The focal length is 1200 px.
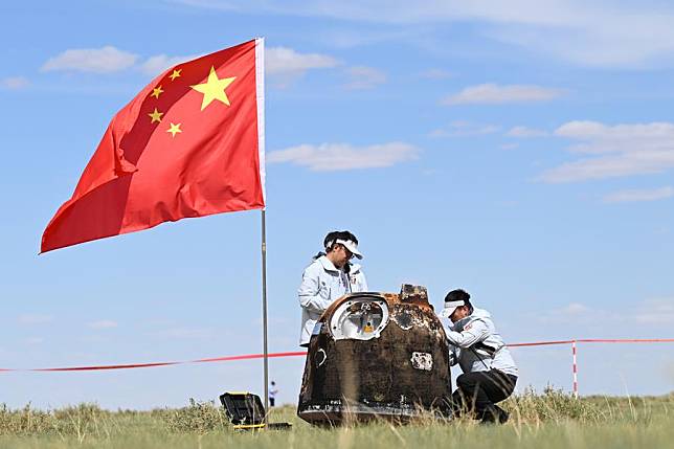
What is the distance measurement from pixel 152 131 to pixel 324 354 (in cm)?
429

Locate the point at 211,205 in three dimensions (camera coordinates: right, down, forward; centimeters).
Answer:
(-152, -23, 1459)

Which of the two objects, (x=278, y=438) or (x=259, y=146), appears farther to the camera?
(x=259, y=146)

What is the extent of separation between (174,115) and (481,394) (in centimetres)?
513

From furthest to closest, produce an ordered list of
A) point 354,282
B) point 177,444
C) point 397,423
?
point 354,282, point 397,423, point 177,444

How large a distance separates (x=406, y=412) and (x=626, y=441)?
5.00 metres

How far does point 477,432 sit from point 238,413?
5690 mm

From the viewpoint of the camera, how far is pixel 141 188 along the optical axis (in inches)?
581

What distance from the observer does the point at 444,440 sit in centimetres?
807

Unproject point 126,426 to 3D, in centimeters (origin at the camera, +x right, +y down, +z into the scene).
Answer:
(-295, 283, 1683)

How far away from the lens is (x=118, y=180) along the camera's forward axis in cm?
1494

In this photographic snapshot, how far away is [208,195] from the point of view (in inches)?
575

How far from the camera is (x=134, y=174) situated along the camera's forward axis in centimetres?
1487

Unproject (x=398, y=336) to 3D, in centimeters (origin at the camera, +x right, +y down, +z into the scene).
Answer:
(61, 112, 1205)

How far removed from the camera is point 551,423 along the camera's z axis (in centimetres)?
1059

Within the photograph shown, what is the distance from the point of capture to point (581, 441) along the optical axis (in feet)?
23.1

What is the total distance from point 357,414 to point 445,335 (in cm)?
135

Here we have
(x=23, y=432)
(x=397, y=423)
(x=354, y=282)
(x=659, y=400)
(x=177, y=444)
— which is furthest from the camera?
(x=659, y=400)

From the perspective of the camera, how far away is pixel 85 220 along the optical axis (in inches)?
586

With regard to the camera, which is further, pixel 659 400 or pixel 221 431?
pixel 659 400

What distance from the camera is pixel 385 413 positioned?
1192cm

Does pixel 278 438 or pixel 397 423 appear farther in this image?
pixel 397 423

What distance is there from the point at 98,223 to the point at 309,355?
3.76 metres
